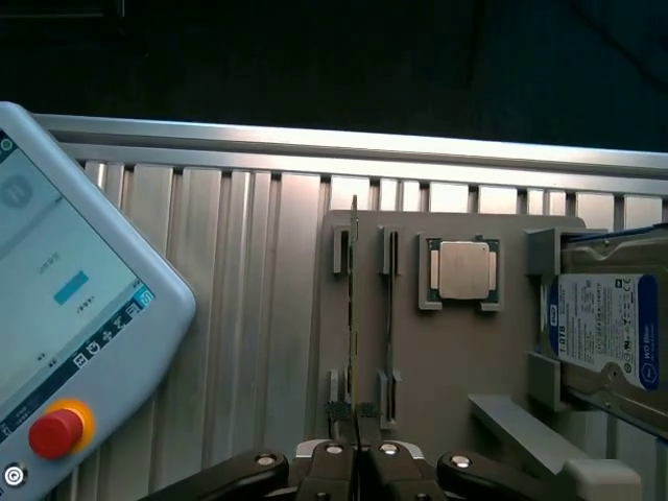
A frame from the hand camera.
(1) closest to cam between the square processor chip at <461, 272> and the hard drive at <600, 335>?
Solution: hard drive
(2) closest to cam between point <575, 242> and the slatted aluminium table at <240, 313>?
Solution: point <575, 242>
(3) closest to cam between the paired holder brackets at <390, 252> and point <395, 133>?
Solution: paired holder brackets at <390, 252>
